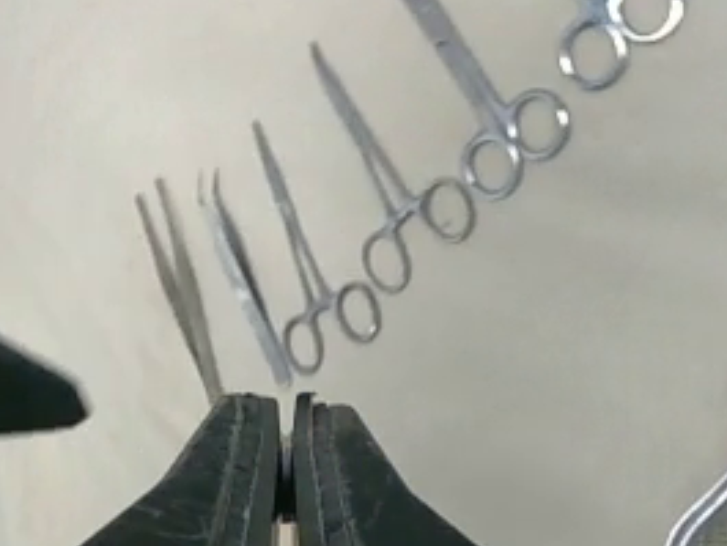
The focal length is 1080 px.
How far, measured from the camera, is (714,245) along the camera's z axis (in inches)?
15.36

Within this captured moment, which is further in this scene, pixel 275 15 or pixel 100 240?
pixel 100 240

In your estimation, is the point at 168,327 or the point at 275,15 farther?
the point at 168,327

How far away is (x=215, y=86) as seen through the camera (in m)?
0.56

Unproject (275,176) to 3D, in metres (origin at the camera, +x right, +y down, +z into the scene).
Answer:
(-0.044, -0.047, 0.530)

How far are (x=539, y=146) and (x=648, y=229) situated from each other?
0.06 meters

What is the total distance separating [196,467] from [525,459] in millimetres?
347

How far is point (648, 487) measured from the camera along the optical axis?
0.41 metres

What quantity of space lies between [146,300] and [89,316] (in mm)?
57

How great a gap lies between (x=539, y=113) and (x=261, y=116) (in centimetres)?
15.7

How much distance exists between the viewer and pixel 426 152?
1.548ft

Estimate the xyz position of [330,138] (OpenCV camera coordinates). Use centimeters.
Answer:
(-1.6, -6.3, 50.7)

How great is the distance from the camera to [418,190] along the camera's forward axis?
476 millimetres

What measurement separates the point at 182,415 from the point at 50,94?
0.730 ft

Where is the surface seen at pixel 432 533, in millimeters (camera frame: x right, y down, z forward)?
(6, 22, 93)

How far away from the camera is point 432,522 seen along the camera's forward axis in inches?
3.77

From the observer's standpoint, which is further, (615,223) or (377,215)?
(377,215)

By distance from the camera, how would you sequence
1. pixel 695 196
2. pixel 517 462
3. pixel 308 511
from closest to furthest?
pixel 308 511 → pixel 695 196 → pixel 517 462

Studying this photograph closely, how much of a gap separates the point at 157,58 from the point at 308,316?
0.580ft

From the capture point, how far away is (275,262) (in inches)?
20.97

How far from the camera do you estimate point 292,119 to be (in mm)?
523

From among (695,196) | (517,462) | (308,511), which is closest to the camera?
(308,511)

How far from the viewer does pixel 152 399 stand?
599 millimetres
